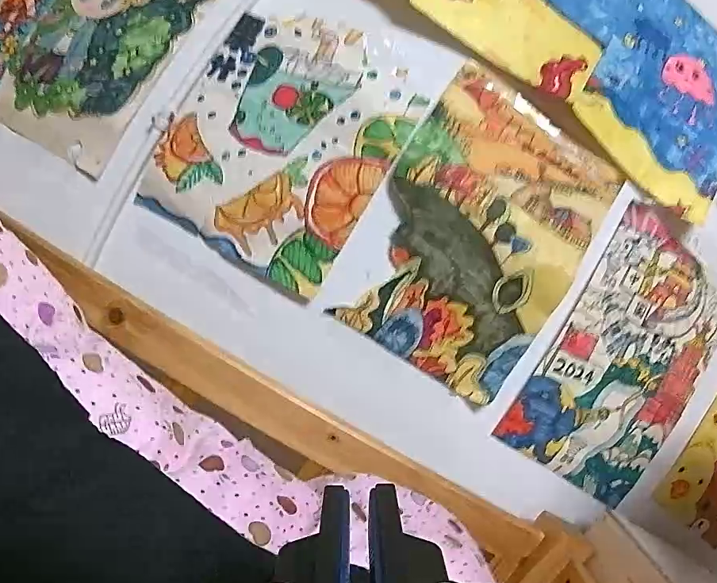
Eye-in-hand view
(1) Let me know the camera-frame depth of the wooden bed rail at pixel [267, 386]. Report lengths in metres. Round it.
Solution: approximately 0.52 metres
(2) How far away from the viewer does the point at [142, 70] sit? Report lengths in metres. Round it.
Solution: approximately 0.55 metres
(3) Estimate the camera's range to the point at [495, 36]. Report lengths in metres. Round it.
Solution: approximately 0.55 metres
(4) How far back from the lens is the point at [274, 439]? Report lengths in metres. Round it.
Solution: approximately 0.52 metres
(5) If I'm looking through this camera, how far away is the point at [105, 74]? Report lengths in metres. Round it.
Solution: approximately 0.54 metres
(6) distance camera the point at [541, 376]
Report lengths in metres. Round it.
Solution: approximately 0.59 metres
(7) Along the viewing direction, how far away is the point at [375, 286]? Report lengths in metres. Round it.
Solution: approximately 0.58 metres
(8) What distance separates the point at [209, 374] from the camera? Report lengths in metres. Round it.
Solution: approximately 0.51 metres
